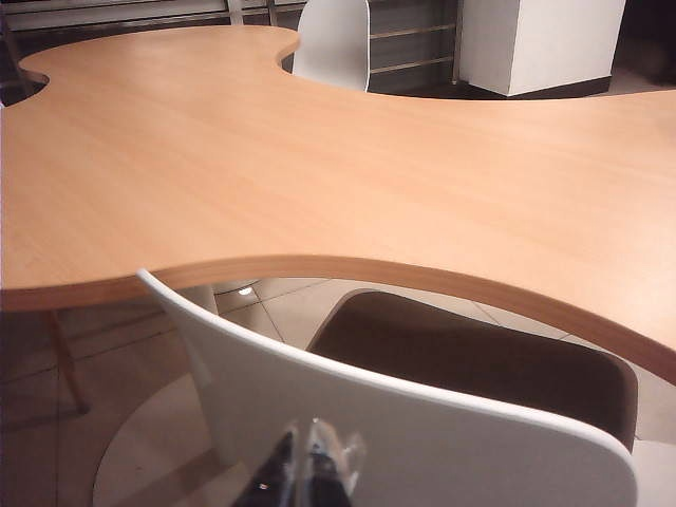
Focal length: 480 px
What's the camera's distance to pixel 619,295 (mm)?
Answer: 339 millimeters
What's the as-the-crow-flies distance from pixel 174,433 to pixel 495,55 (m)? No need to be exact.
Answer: 3.05 meters
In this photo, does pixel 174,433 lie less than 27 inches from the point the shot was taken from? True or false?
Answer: False
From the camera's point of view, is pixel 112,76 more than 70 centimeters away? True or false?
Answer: True
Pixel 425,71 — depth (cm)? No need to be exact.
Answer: 344 centimeters
